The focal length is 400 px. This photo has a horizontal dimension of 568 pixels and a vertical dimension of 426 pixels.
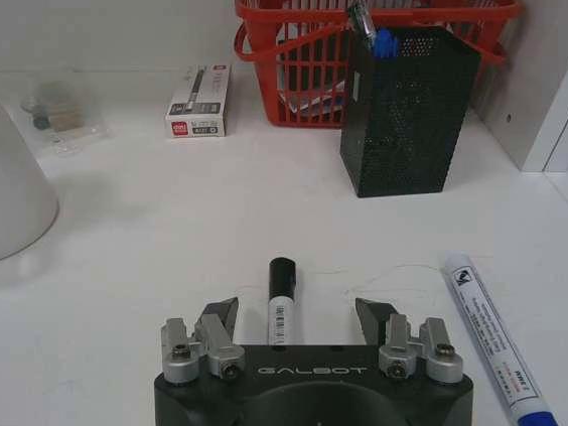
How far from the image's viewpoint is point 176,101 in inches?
16.05

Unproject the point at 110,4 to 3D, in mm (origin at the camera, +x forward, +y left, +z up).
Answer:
(480, 213, 255)

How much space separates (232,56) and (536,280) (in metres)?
0.430

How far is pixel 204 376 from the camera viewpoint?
0.403 feet

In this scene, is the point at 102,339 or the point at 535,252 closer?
the point at 102,339

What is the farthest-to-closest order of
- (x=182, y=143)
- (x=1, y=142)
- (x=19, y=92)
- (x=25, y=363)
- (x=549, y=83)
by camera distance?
(x=19, y=92) → (x=182, y=143) → (x=549, y=83) → (x=1, y=142) → (x=25, y=363)

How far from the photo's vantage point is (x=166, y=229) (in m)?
0.290

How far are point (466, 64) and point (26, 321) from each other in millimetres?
315

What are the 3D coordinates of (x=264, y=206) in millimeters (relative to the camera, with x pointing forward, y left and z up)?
(308, 16, 5)

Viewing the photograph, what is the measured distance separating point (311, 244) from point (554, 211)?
0.191m

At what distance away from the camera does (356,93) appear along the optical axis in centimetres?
30.1

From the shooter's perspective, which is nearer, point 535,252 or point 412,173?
point 535,252

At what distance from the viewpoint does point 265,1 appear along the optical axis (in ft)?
1.468

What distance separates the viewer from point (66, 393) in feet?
0.640

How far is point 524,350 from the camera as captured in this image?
0.213 m

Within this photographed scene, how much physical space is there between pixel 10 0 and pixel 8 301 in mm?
430

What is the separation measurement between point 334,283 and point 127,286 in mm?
132

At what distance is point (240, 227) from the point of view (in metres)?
0.290

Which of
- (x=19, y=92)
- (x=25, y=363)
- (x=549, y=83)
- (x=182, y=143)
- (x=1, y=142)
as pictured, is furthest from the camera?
(x=19, y=92)

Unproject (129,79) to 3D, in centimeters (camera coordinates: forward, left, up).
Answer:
(51.2, 20.2, 17.5)

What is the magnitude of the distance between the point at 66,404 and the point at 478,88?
0.455m

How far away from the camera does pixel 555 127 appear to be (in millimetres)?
315

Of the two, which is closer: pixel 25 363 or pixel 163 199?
pixel 25 363
